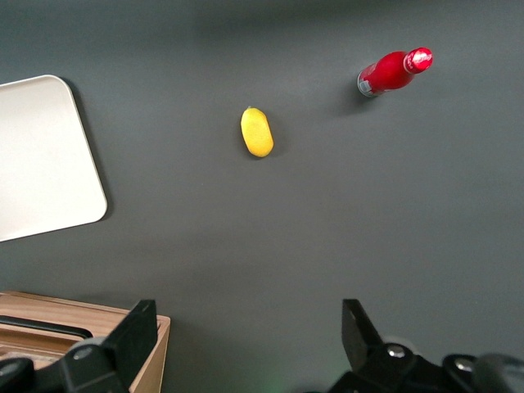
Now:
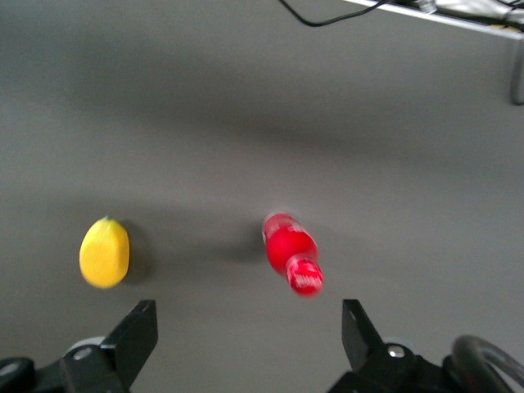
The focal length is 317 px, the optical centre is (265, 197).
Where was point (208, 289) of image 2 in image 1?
[331, 142]
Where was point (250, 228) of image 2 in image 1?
[349, 87]
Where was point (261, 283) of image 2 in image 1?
[368, 127]
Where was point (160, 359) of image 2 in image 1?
[311, 203]
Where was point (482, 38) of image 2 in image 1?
out of view
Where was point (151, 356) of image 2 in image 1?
[304, 203]
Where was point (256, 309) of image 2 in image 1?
[369, 147]
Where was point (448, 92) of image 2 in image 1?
out of view
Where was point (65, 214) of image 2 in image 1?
[218, 118]
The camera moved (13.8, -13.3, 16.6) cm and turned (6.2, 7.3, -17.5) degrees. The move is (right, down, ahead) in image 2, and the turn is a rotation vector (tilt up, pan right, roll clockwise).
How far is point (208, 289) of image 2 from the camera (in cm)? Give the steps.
Match in image 1: (331, 142)
Lens distortion: small
With the camera's turn undone = (331, 142) rotated by (-6.2, -7.3, 17.5) degrees = (298, 193)
Disparity in y = 193 − 289 = -96 px
Pixels from centre = 193 − 197 = -4 px
Depth = (focal length × move down − pixels from centre × move ahead) / disparity = (317 × (-13.3) − (-4) × 16.6) / (-96) = (-4216.1 − (-66.4)) / (-96) = -4149.7 / (-96) = 43.2 cm
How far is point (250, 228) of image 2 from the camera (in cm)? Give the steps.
Match in image 1: (349, 87)
Lens distortion: small
With the camera's turn undone = (349, 87) rotated by (-6.2, -7.3, 17.5) degrees = (328, 149)
Disparity in y = 149 − 228 = -79 px
Pixels from centre = 149 − 197 = -48 px
Depth = (focal length × move down − pixels from centre × move ahead) / disparity = (317 × (-13.3) − (-48) × 16.6) / (-79) = (-4216.1 − (-796.8)) / (-79) = -3419.3 / (-79) = 43.3 cm
